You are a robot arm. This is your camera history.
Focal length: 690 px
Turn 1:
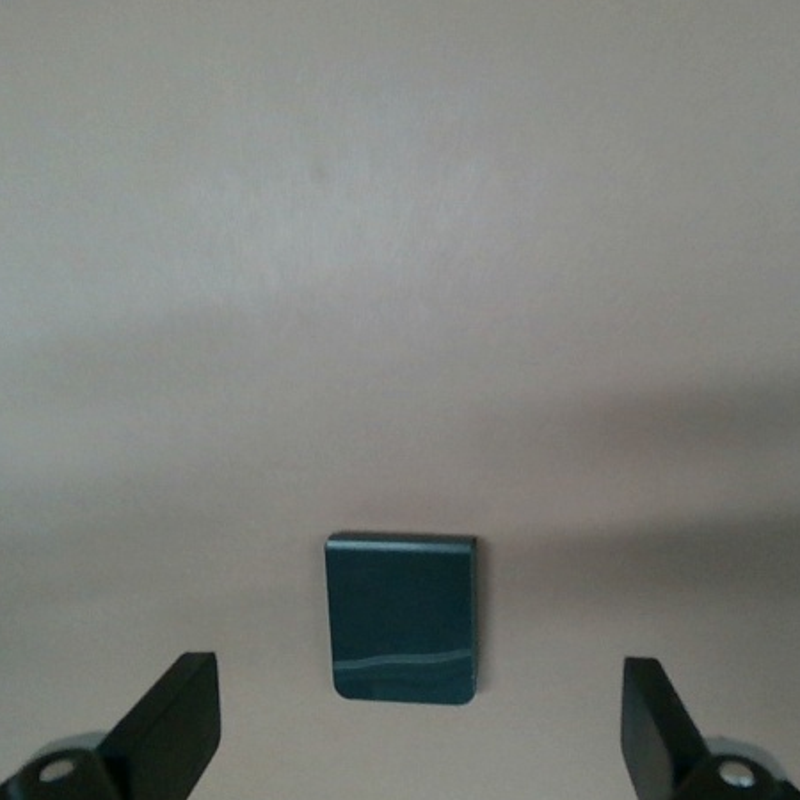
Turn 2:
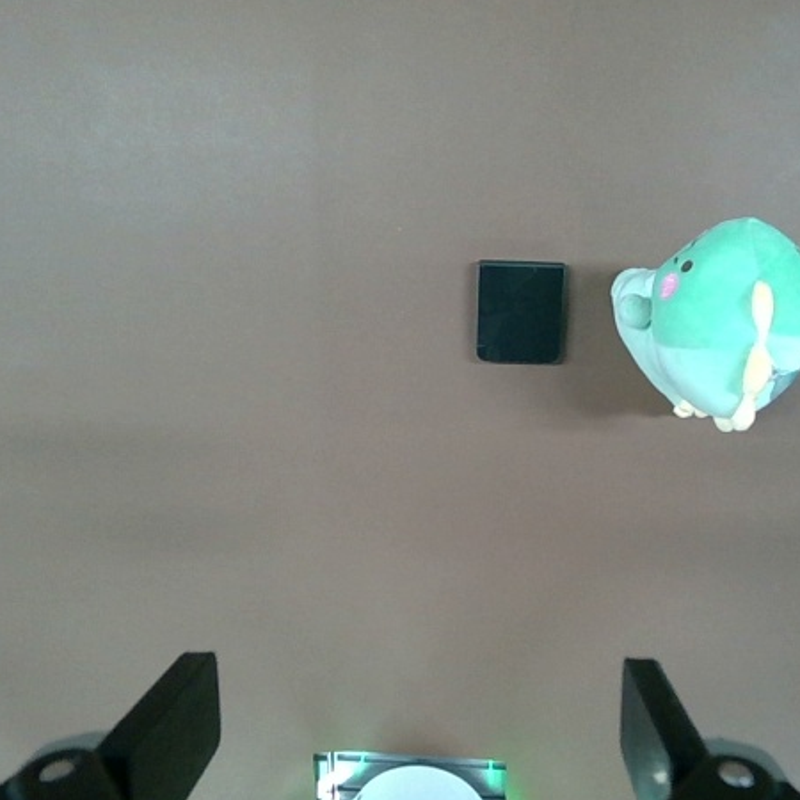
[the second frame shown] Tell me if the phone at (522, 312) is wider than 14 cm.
no
